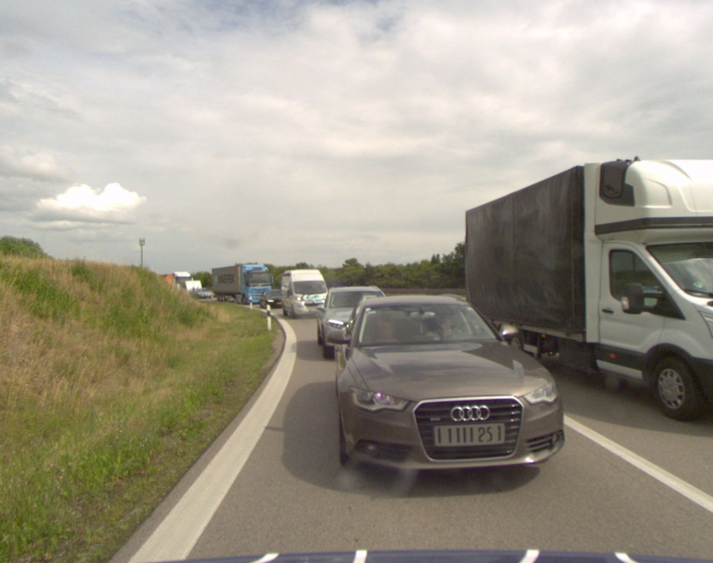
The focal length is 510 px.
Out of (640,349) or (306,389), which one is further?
(306,389)

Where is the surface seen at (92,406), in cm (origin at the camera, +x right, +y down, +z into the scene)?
(-461, 221, 891)

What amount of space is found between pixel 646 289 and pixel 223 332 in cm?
1651

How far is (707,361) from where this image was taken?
16.9ft

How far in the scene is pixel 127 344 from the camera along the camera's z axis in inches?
544

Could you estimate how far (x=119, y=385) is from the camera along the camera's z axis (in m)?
10.6

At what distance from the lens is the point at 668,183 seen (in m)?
6.48

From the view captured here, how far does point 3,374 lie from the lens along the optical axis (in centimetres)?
872

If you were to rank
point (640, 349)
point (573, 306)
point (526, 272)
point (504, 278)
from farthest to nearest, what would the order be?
point (504, 278), point (526, 272), point (573, 306), point (640, 349)

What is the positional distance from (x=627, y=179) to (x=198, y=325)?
17.6m

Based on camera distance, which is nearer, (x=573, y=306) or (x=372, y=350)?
(x=372, y=350)

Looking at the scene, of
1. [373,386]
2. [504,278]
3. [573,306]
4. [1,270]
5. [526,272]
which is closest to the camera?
[373,386]

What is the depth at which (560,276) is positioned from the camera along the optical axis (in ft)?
24.1

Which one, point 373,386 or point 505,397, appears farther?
point 373,386

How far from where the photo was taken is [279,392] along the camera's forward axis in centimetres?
837

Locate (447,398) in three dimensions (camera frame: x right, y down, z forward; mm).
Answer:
(702, 886, 3789)

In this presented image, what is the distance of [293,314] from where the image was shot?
1114 inches

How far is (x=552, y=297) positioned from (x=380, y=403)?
4615mm

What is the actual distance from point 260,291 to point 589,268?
4382cm

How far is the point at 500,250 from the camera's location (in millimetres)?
9540

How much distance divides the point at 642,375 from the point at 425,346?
2.58 meters

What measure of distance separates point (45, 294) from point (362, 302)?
896cm

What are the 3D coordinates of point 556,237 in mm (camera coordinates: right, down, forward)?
(2922, -629, 7330)
